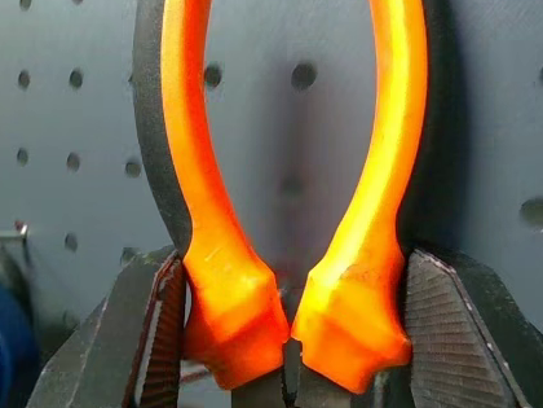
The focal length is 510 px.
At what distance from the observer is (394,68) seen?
0.285 ft

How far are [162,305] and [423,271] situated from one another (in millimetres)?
43

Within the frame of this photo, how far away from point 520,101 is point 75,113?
11.3cm

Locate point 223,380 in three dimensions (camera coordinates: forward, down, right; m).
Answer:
(0.089, 0.031, -0.009)

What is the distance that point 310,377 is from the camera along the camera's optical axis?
0.286 feet

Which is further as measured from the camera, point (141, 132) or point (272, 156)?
point (272, 156)

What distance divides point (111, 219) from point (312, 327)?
78 millimetres

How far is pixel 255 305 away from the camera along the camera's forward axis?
3.36 inches

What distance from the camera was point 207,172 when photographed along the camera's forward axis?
86 millimetres

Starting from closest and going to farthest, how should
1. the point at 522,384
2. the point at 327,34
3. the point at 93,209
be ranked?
the point at 522,384 < the point at 327,34 < the point at 93,209

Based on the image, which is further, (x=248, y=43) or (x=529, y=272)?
(x=248, y=43)

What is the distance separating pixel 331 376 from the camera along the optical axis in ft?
0.28

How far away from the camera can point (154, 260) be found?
8.4cm

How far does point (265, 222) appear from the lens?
0.395ft

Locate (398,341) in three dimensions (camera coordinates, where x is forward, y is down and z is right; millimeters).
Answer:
(86, 23, 21)

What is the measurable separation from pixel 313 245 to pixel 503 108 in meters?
0.05

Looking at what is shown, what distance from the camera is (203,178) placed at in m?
0.09

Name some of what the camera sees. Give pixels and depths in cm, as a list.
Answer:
- orange-and-black pliers (365, 227): 8.6 cm
